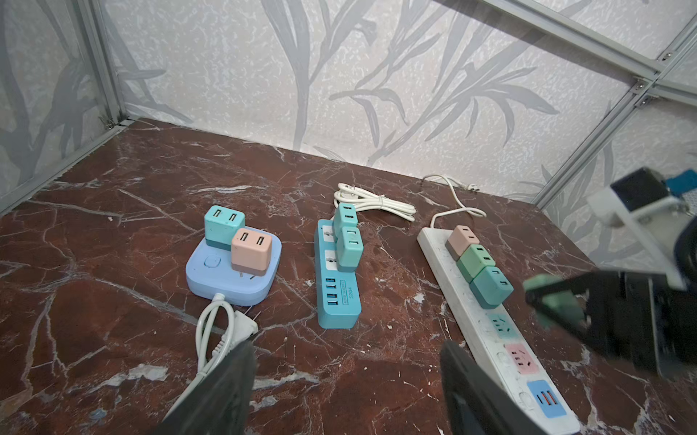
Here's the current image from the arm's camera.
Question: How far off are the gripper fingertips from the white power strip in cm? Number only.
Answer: 32.7

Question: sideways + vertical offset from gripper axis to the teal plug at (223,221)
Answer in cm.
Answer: left 14.2, down 4.6

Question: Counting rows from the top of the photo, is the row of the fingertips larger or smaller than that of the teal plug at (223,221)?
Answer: larger

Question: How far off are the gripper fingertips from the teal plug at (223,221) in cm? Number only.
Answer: 24.6

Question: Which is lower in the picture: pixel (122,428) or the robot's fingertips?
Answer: pixel (122,428)

